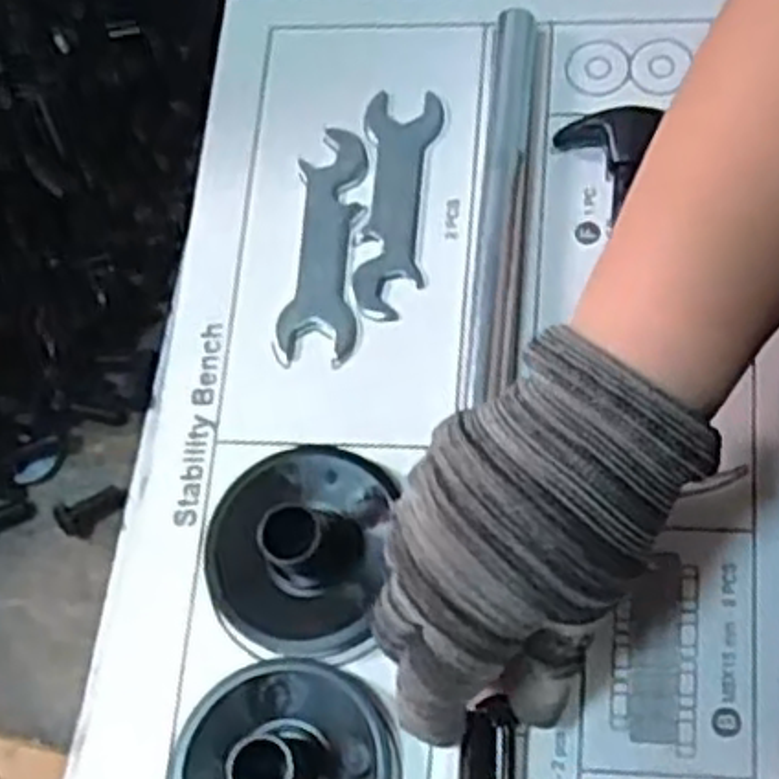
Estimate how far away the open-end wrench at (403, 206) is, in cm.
40.5
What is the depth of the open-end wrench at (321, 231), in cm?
40.4
